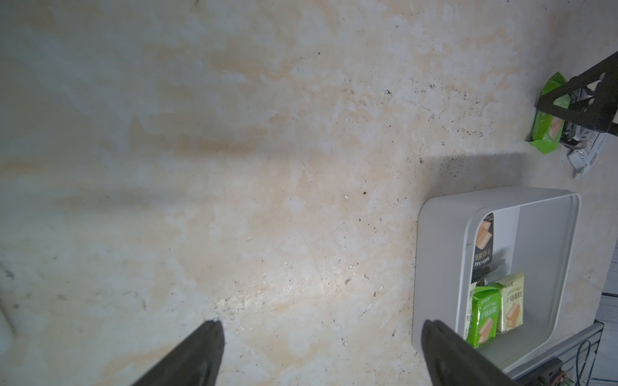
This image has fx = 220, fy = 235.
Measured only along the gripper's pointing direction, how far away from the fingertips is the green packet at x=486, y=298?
Approximately 10.9 cm
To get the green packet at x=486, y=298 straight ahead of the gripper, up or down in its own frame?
Down
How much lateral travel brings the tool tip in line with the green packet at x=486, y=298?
Right by 19.9 cm
